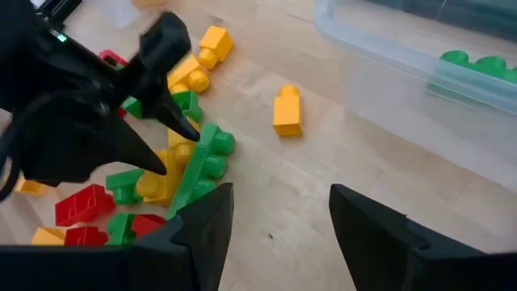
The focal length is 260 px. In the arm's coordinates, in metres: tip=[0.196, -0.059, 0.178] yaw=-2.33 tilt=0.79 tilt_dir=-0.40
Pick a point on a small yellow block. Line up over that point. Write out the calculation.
Small yellow block: at (287, 101)
Spot straight below the gripper: (328, 225)
Offset right in the image ≈ -0.032 m
Offset up in the image ≈ 0.139 m
Image right, in the arm's axes = (cos(yaw), sin(yaw)) = (cos(-2.33), sin(-2.33)) = (-0.688, -0.725)
Image up, in the arm's axes = (-sin(yaw), cos(yaw)) = (0.725, -0.688)
Move = offset right × image right + offset up × image up = -0.032 × (-0.688, -0.725) + 0.139 × (0.725, -0.688) = (0.123, -0.072) m
New position = tip + move = (0.196, -0.059) + (0.123, -0.072) = (0.319, -0.131) m
Length of the move = √(0.123² + (-0.072)²) = 0.143 m
Lined up already (within 0.02 m)? 0.143 ≥ 0.02, so no
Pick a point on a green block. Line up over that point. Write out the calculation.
Green block: at (205, 169)
Spot straight below the gripper: (328, 225)
Offset right in the image ≈ -0.137 m
Offset up in the image ≈ 0.066 m
Image right, in the arm's axes = (cos(yaw), sin(yaw)) = (cos(-2.33), sin(-2.33)) = (-0.688, -0.725)
Image up, in the arm's axes = (-sin(yaw), cos(yaw)) = (0.725, -0.688)
Move = offset right × image right + offset up × image up = -0.137 × (-0.688, -0.725) + 0.066 × (0.725, -0.688) = (0.142, 0.054) m
New position = tip + move = (0.196, -0.059) + (0.142, 0.054) = (0.338, -0.005) m
Length of the move = √(0.142² + 0.054²) = 0.152 m
Lined up already (within 0.02 m)? 0.152 ≥ 0.02, so no
